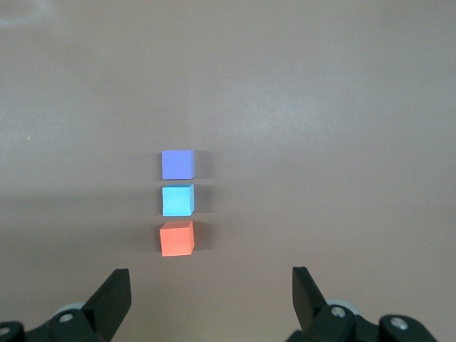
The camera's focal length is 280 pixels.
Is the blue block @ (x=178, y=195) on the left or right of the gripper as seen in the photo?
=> Left
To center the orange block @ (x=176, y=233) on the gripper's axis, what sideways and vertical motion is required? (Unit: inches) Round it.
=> 4 inches left, 5 inches down
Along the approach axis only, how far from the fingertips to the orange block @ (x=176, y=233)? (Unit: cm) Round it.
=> Around 41 centimetres
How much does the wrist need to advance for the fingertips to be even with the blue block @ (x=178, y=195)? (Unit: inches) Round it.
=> Around 17 inches
